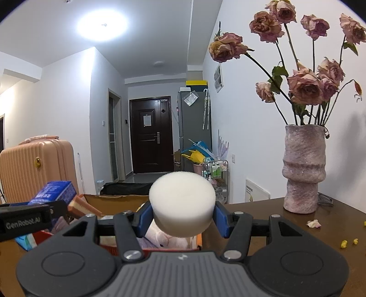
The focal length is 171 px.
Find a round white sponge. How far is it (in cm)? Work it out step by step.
Location: (182, 203)
Edge pixels: (151, 204), (214, 204)
Apparent size = 214 - 151 = 63 px
Real size ~ 4.8 cm
Depth = focal length * real size / apparent size = 171 * 4.8 / 63 = 13.0 cm
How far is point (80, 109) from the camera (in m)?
2.299
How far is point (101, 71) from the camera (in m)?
2.613
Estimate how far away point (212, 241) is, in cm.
31.8
